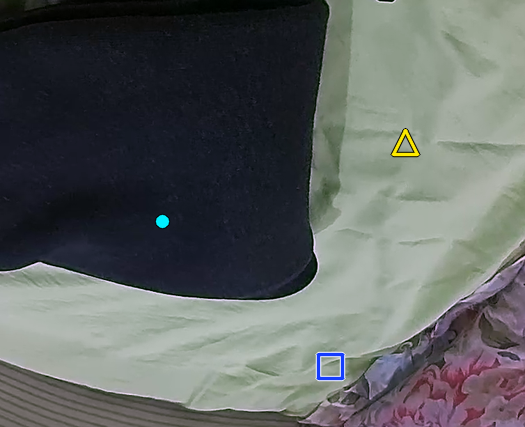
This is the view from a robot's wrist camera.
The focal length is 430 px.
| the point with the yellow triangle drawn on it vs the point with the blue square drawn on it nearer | The point with the yellow triangle drawn on it. |
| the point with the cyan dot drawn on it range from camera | 202 mm. |
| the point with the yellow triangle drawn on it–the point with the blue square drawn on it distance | 293 mm. |
